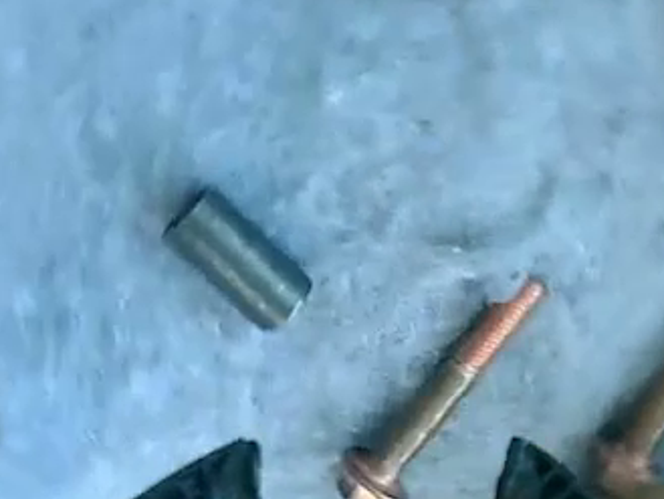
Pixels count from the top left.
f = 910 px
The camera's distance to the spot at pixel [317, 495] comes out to 24.4 cm.
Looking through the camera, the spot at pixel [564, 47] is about 21.0 cm away.
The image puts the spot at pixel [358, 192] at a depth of 21.8 cm.
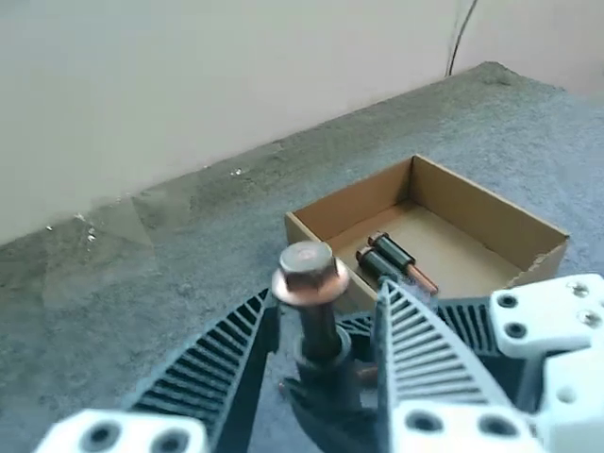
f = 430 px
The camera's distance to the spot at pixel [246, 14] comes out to 45.7 cm.
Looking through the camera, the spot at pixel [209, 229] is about 42.2 cm away.
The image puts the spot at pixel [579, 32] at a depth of 82.7 cm.
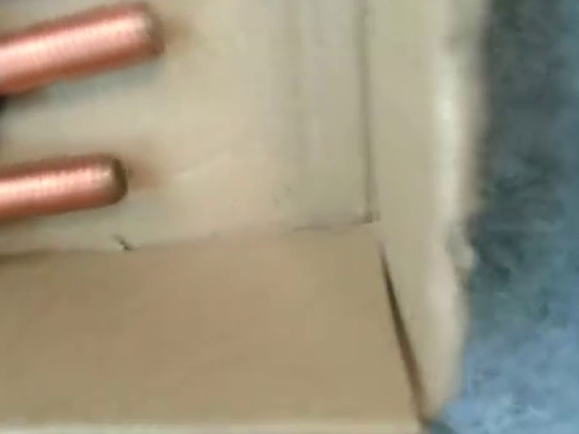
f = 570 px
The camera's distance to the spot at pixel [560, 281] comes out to 11.1 cm.
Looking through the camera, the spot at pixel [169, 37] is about 10.5 cm away.
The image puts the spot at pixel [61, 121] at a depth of 11.1 cm.
